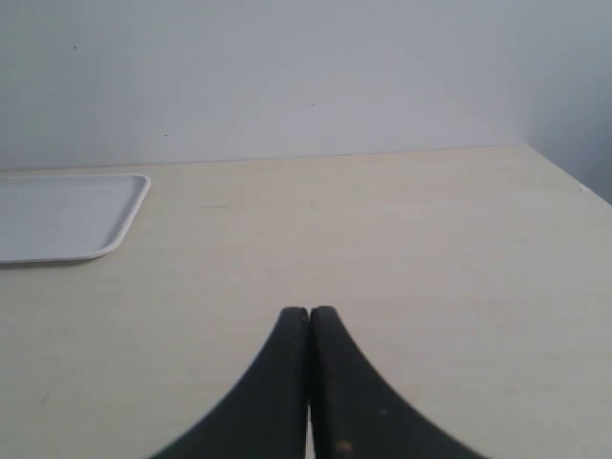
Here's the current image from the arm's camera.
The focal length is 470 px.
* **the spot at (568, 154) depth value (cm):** 74.9
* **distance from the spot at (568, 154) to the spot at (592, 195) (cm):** 17.6
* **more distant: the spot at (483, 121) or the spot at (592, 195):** spot at (483, 121)
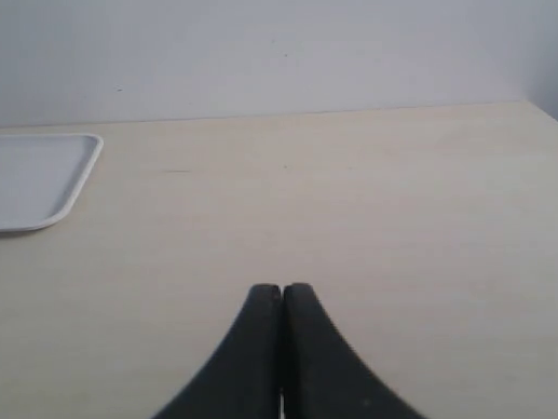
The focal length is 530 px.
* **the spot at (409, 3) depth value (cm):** 63.7
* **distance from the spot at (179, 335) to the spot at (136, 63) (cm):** 39.4
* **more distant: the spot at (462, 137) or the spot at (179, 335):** spot at (462, 137)
